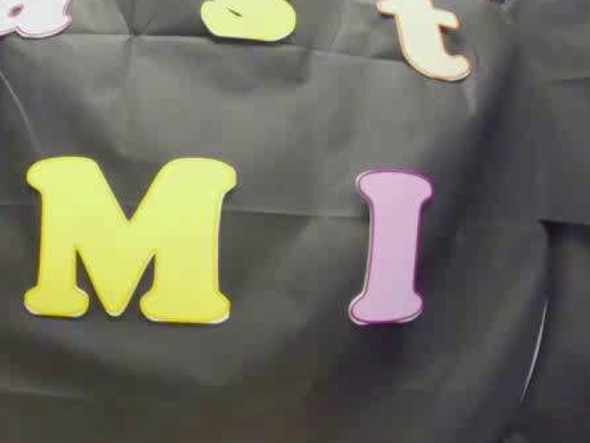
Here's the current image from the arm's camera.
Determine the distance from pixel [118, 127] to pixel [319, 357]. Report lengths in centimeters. 59.5 centimeters
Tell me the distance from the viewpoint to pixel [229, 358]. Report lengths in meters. 0.698 meters
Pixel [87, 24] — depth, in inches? 28.2 inches
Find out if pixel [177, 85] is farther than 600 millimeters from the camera yes
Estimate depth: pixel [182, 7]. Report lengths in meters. 0.782 meters
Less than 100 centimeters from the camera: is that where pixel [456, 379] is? yes
